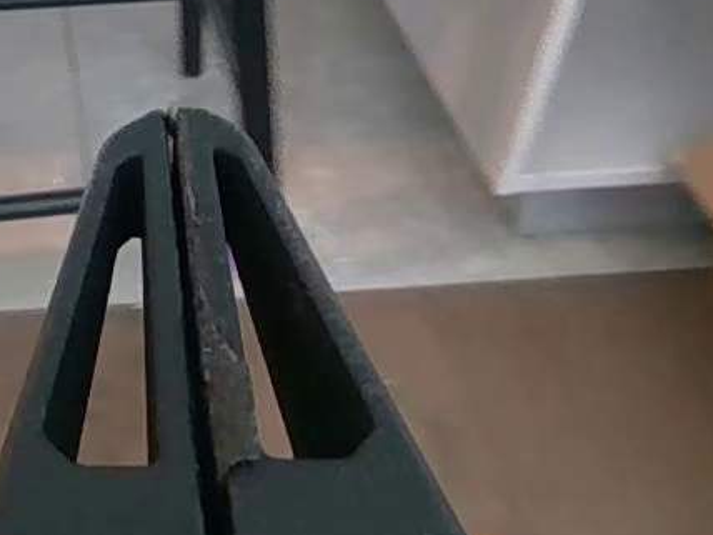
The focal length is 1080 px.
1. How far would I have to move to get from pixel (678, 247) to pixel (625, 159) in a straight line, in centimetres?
~17.2 cm
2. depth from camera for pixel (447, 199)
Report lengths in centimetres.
Looks like 120.0 cm.
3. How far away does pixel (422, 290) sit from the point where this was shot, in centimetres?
That's 109.7 cm.
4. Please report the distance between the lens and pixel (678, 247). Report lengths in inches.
That's 47.5 in.
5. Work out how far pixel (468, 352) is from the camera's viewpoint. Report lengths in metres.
That's 1.050 m.
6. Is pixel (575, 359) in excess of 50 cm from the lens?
Yep.
